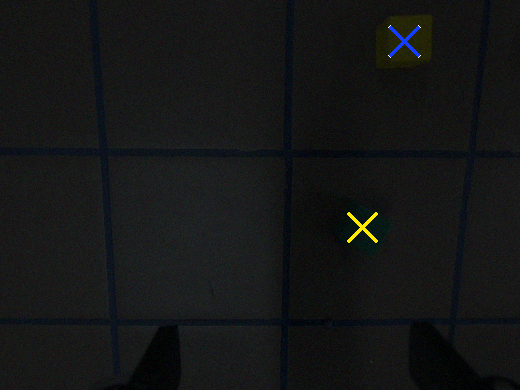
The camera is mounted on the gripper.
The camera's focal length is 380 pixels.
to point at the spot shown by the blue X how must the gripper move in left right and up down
right 14.4 centimeters / up 20.1 centimeters

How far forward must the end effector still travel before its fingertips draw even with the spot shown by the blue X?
28.7 centimeters

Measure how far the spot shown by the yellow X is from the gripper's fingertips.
31.5 centimeters

